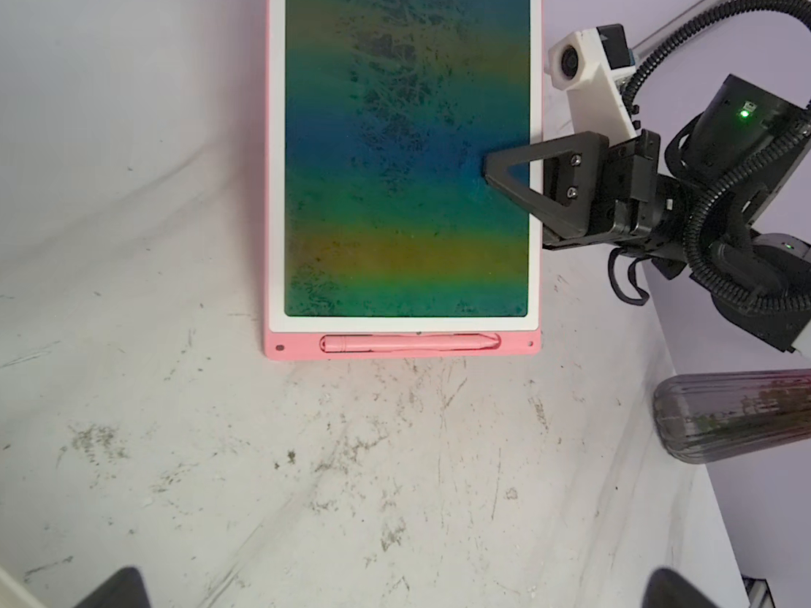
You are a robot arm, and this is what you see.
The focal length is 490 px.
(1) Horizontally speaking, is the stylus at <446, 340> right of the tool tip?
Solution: yes
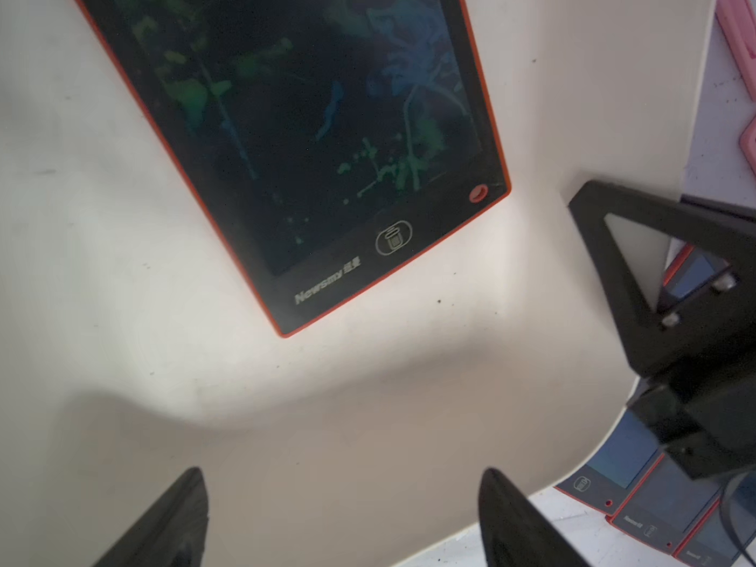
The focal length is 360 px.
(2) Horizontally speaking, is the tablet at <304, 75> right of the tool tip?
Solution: no
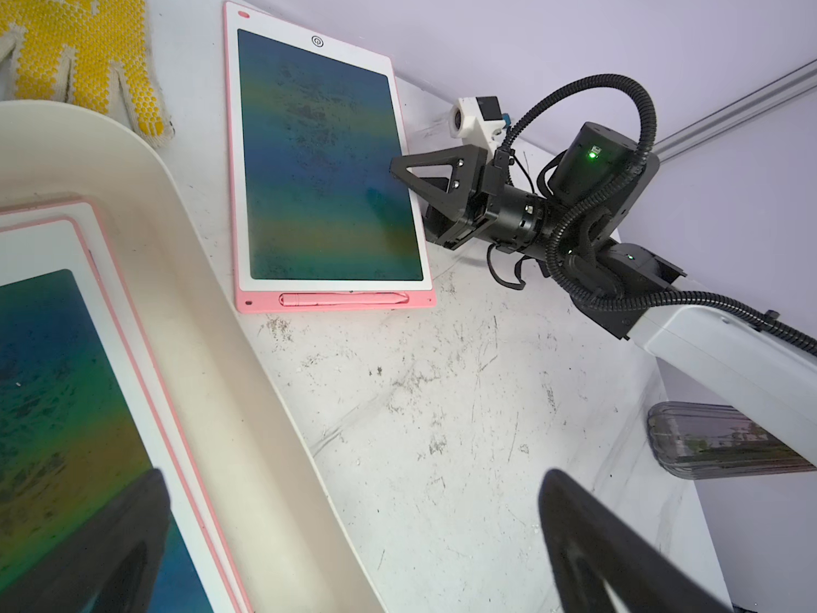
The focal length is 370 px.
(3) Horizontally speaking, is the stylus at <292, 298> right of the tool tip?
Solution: no
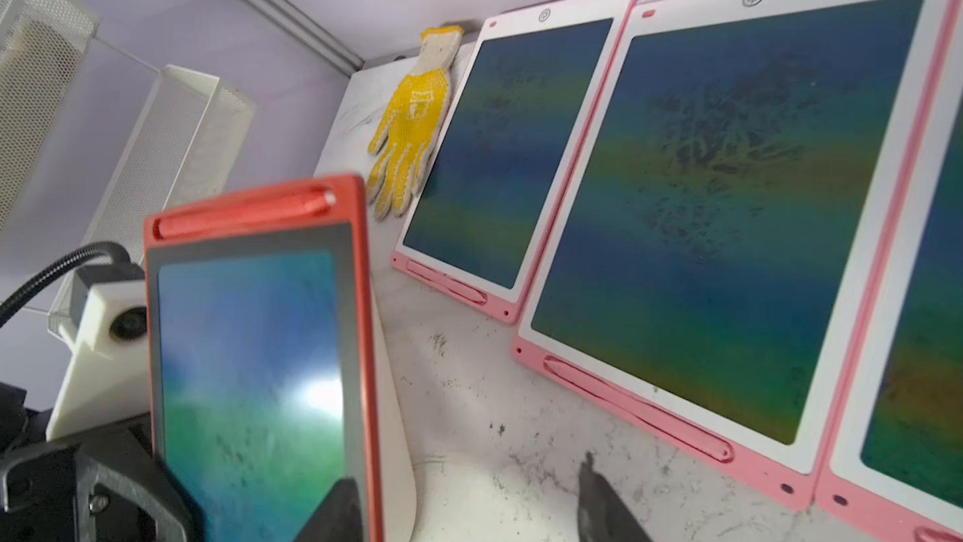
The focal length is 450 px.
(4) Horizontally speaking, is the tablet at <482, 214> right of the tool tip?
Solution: yes
